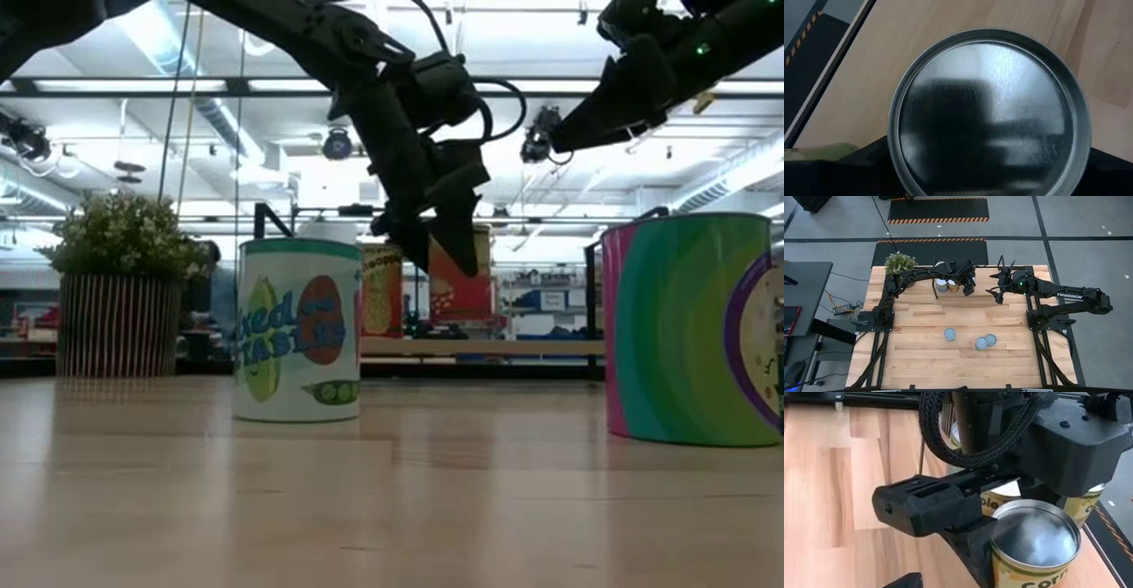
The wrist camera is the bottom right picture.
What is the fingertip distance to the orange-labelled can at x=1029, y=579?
12.7 cm

